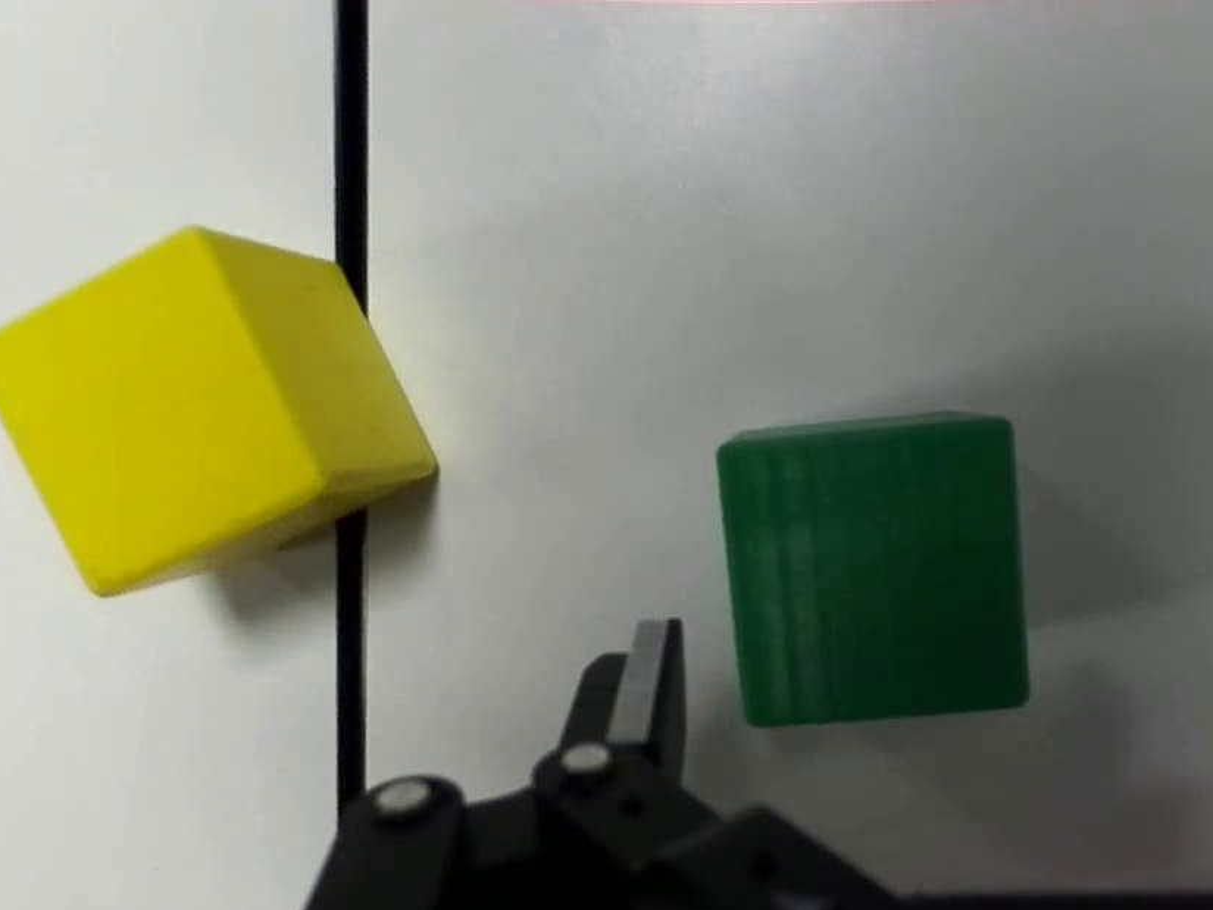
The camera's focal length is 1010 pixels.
Can the hand, opened 0.068 metres, get around the green block at (871, 502)?
Answer: Yes.
